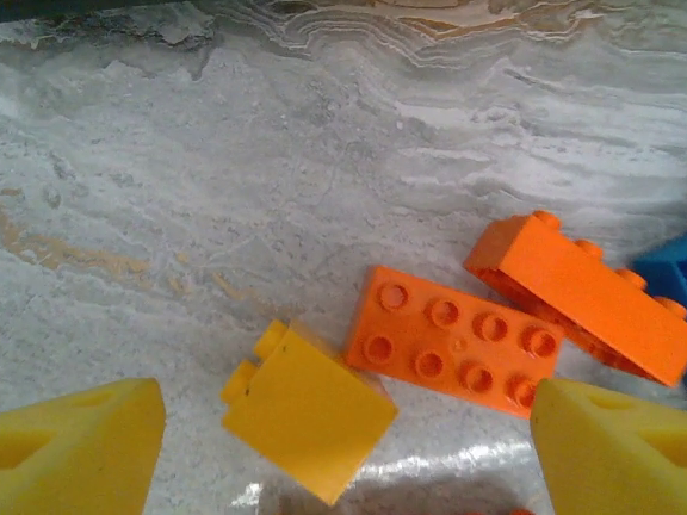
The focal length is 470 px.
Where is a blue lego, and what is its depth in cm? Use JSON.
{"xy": [678, 270], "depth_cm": 14.6}
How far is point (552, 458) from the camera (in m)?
0.09
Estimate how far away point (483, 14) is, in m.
0.17
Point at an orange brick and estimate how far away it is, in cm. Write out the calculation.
Location: (434, 336)
Edge pixels: (355, 312), (550, 374)
Size in pixels = √((550 - 355)² + (374 - 312)²) = 205 px
Real size ≈ 6.4 cm
Distance = focal length · real size / size in pixels = 470 · 6.4 / 205 = 14.7 cm
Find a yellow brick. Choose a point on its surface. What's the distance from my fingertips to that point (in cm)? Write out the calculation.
Where the fingertips would meet: at (347, 405), depth ≈ 9.3 cm
Yellow brick: at (315, 416), depth ≈ 12.7 cm
Forward = object depth - fingertip depth = 12.7 - 9.3 = 3.4 cm
Right of the fingertips ≈ -0.8 cm
Down from the fingertips ≈ 1.6 cm
Total distance = √(forward² + right² + down²) = √(3.4² + (-0.8)² + 1.6²) = 3.8 cm
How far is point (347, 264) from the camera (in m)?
0.16
